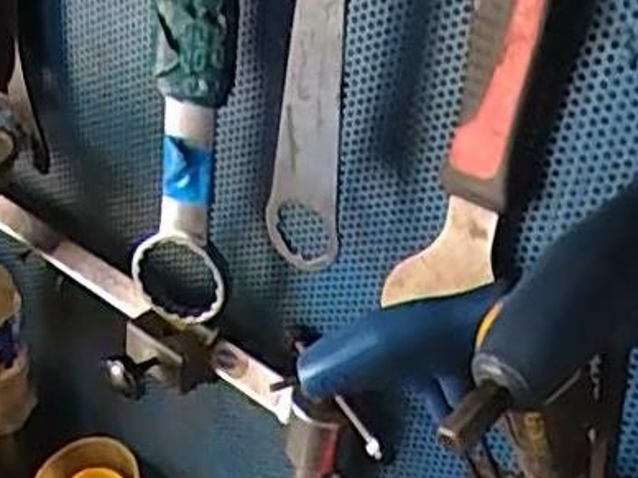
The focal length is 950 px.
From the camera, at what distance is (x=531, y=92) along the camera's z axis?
0.349 m

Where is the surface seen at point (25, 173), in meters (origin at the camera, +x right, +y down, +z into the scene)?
(-0.172, -0.039, 0.557)

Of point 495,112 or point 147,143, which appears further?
point 147,143

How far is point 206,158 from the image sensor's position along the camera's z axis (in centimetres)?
44.9

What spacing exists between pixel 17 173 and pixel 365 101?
9.62 inches

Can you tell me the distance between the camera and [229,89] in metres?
0.434

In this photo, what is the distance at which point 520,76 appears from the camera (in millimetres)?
346

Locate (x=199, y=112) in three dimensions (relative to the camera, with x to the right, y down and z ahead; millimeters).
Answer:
(-55, -58, 436)

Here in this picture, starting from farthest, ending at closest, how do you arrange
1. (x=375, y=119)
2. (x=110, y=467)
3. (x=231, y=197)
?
(x=110, y=467) > (x=231, y=197) > (x=375, y=119)

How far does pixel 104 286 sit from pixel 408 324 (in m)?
0.250

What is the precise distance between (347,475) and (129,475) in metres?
0.200

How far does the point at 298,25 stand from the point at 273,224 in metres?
0.102

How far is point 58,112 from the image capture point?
55.3 cm

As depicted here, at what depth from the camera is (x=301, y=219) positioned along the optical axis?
42.3cm

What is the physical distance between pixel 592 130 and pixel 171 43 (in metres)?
0.184

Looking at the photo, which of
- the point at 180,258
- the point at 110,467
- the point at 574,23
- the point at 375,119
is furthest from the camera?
the point at 110,467

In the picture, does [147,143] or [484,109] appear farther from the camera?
[147,143]

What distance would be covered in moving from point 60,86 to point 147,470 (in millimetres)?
260

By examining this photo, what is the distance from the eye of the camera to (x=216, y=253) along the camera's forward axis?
1.610 ft

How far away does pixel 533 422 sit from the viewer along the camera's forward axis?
0.905 ft

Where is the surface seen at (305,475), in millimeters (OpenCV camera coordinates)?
(-7, 122, 492)

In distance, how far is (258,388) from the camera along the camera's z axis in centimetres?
50.4

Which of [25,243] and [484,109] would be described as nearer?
[484,109]
